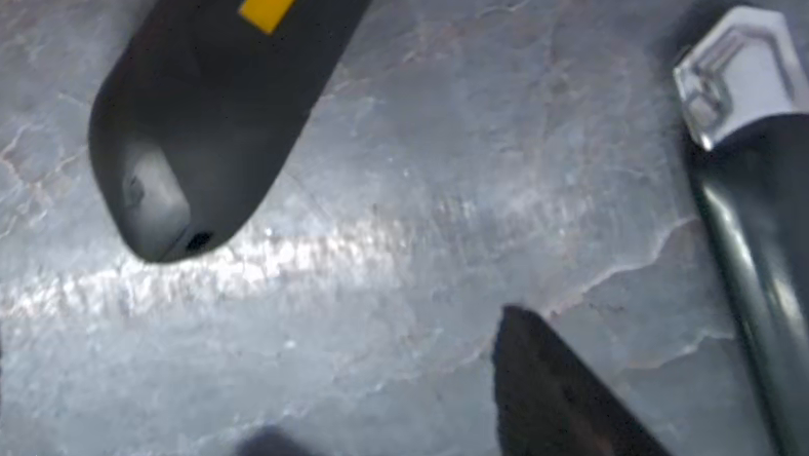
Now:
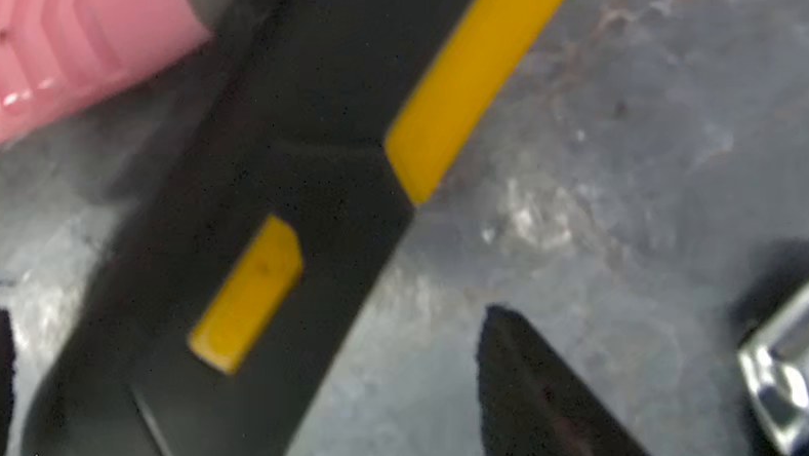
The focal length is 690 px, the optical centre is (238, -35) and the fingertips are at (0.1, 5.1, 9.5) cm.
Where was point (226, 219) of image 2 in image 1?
out of view
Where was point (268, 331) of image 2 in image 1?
out of view
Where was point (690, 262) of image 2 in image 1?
[639, 1]
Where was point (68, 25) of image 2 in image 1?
out of view
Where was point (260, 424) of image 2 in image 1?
[291, 79]
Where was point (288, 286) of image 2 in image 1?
out of view
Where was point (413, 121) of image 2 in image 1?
out of view
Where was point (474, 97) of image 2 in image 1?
out of view
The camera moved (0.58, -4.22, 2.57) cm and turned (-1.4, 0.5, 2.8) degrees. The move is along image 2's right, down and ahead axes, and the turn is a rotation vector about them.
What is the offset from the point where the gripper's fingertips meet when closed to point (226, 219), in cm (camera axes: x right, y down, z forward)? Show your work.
In image 1: out of view, so can't triangulate
Depth by eye ≈ 8.7 cm
Right of the camera ≈ -0.1 cm
Down from the camera ≈ 3.0 cm
Offset = (right, down, depth) − fingertips = (-0.1, 3.0, 8.7) − (0.1, 5.1, 9.5) = (-0.2, -2.1, -0.8) cm
Between the fingers? no
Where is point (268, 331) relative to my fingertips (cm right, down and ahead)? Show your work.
In image 1: out of view, so can't triangulate
Depth by eye ≈ 8.7 cm
Right of the camera ≈ 0.4 cm
Down from the camera ≈ 4.3 cm
Offset = (right, down, depth) − fingertips = (0.4, 4.3, 8.7) − (0.1, 5.1, 9.5) = (0.3, -0.8, -0.8) cm
Between the fingers? maybe
